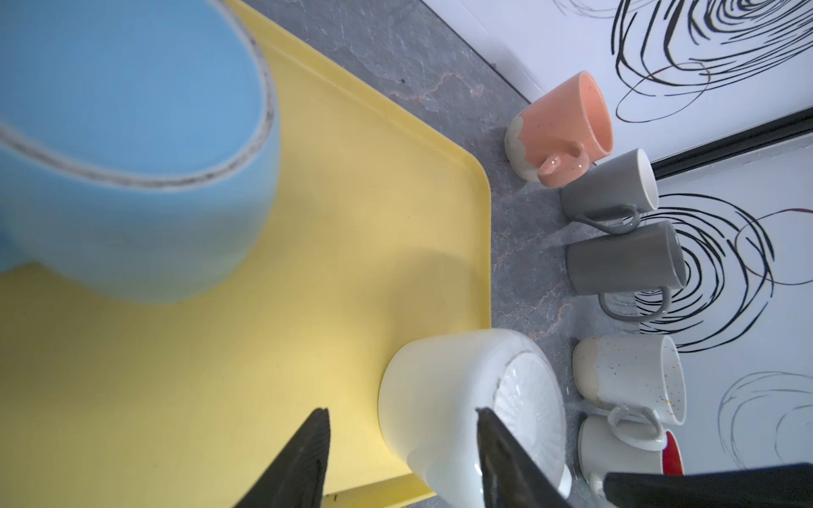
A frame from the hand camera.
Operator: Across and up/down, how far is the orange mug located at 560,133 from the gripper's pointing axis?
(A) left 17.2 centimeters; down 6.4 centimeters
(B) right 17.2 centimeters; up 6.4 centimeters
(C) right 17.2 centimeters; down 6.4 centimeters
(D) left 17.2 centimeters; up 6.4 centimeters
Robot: (B) right 17.2 centimeters; up 6.4 centimeters
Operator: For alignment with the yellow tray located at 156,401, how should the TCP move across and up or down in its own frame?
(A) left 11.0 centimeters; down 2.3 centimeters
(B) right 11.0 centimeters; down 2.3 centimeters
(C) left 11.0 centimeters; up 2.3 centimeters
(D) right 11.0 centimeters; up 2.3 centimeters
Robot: (A) left 11.0 centimeters; down 2.3 centimeters
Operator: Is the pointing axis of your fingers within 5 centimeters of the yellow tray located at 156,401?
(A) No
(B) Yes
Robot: (A) No
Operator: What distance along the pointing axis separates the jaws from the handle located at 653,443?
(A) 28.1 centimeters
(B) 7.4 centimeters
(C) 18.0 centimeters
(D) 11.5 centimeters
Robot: (D) 11.5 centimeters
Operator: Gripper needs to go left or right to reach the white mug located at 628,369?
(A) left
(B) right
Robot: (B) right
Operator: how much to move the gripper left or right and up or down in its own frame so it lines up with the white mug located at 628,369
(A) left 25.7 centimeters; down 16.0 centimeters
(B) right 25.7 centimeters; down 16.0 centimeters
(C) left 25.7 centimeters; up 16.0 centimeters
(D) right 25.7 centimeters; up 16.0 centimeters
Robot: (B) right 25.7 centimeters; down 16.0 centimeters
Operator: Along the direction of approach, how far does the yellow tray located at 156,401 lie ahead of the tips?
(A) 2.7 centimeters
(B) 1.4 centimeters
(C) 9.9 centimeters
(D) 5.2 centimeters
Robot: (A) 2.7 centimeters
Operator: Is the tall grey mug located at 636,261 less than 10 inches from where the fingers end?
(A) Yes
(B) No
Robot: (B) No
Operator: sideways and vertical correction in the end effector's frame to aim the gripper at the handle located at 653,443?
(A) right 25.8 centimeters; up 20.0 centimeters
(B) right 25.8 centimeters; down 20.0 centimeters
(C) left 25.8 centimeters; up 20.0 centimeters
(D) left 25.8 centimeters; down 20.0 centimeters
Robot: (B) right 25.8 centimeters; down 20.0 centimeters
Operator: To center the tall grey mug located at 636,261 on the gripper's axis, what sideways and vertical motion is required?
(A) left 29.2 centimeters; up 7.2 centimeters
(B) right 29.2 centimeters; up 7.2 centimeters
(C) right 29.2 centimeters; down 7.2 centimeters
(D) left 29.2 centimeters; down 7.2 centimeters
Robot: (C) right 29.2 centimeters; down 7.2 centimeters
